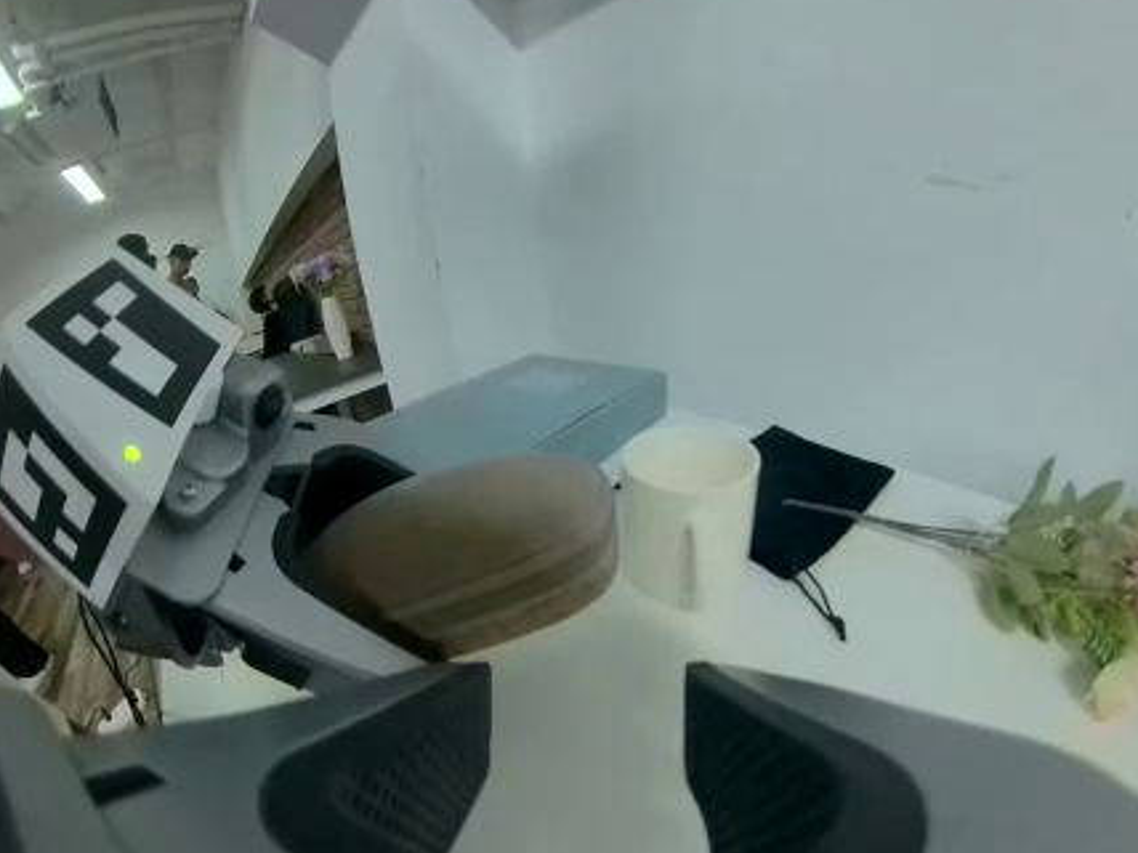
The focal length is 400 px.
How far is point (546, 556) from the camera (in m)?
0.133
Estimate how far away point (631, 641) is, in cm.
23.4
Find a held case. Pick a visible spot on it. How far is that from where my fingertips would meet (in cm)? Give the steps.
Where the fingertips would meet: at (556, 652), depth ≈ 10.7 cm
Held case: at (461, 551), depth ≈ 13.1 cm
Forward = object depth - fingertip depth = 13.1 - 10.7 = 2.4 cm
Right of the fingertips ≈ -3.4 cm
Down from the fingertips ≈ -2.3 cm
Straight-line distance = √(forward² + right² + down²) = √(2.4² + (-3.4)² + (-2.3)²) = 4.8 cm
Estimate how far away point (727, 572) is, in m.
0.234
